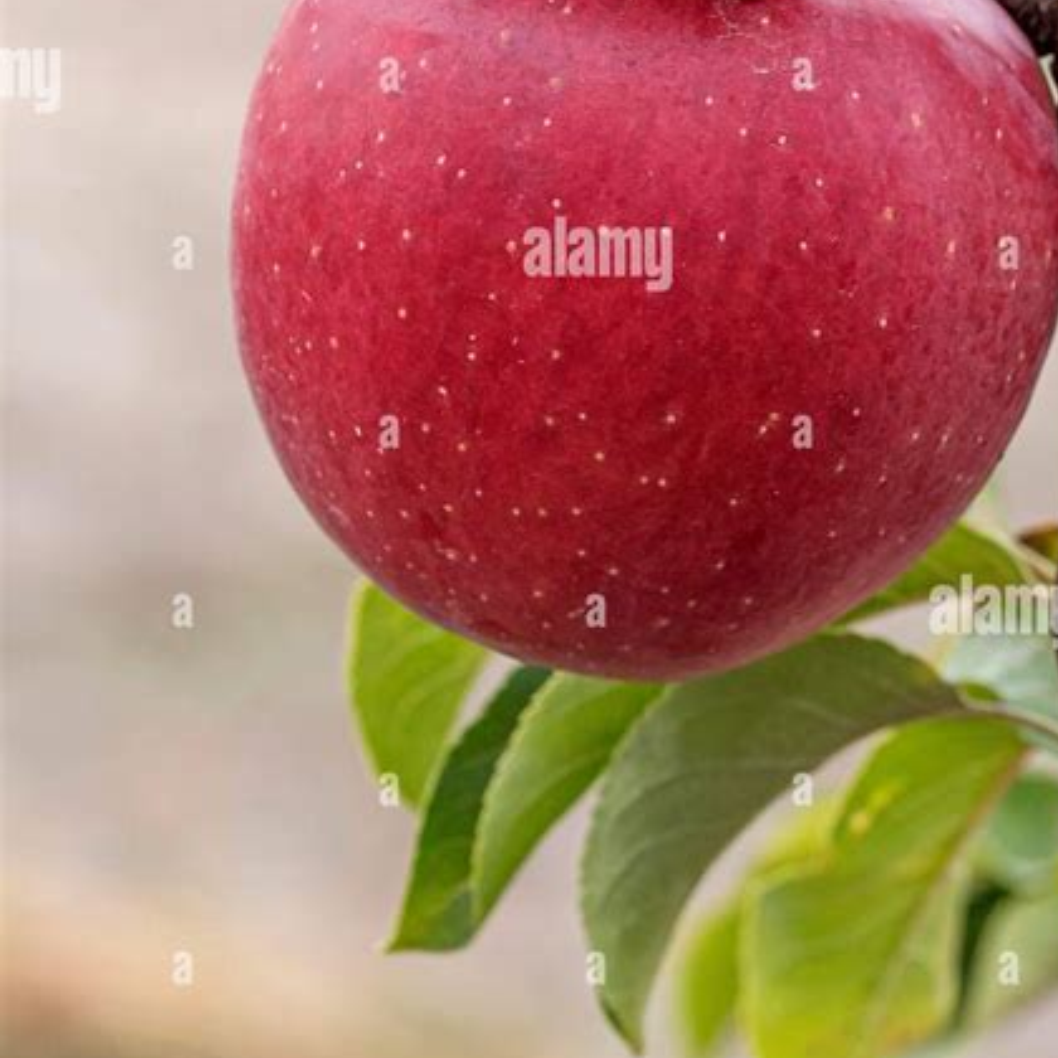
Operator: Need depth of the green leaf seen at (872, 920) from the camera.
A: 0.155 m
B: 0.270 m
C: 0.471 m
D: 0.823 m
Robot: C: 0.471 m
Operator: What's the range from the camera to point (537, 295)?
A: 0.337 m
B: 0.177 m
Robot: A: 0.337 m
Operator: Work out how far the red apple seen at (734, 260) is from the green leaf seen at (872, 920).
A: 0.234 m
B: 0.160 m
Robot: B: 0.160 m
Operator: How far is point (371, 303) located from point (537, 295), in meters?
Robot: 0.017 m
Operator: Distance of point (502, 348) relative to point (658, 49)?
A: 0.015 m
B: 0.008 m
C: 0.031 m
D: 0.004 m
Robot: C: 0.031 m
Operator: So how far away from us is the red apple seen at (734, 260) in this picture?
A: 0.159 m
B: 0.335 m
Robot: B: 0.335 m
